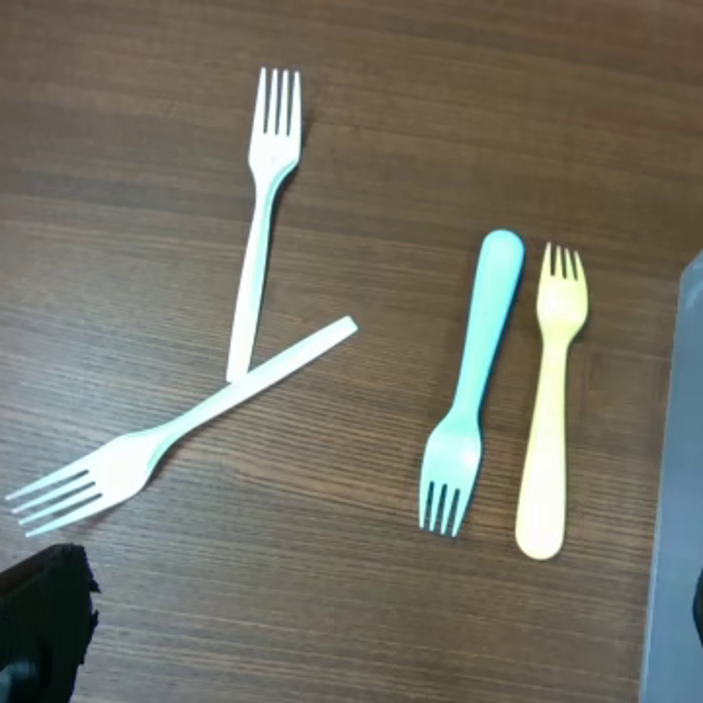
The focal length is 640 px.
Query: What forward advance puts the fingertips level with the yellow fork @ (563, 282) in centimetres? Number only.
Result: 24
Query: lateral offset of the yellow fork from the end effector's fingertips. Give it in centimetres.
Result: right 9
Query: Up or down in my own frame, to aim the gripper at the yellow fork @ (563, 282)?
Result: down
